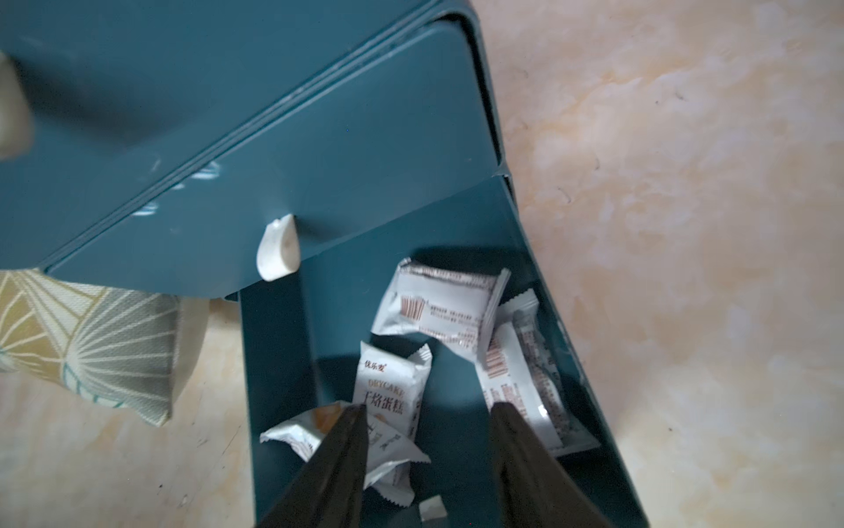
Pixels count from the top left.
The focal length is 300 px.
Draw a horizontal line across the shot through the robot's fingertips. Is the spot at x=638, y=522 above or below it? below
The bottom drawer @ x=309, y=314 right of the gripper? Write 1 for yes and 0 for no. 0
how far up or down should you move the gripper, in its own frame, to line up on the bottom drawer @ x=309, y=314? down 6.0 cm
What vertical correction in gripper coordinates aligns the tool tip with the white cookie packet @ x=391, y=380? down 6.6 cm
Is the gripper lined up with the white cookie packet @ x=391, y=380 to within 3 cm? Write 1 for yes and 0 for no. 0
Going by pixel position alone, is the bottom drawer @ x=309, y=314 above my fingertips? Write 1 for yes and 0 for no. 1
